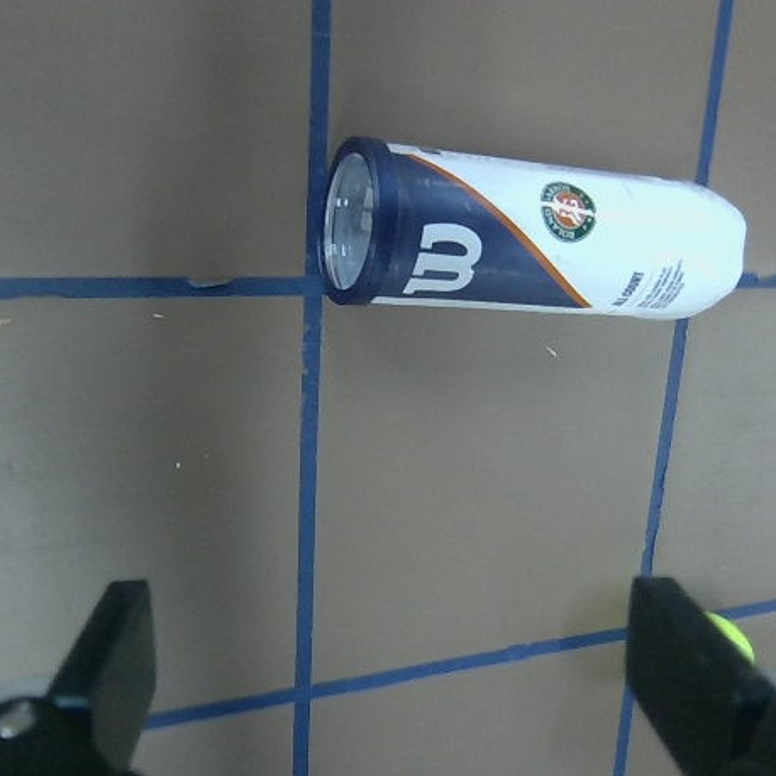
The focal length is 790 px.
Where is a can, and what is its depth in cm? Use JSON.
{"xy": [426, 227], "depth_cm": 34.1}
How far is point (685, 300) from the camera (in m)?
0.41
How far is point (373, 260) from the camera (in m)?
0.34
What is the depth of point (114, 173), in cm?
36.8
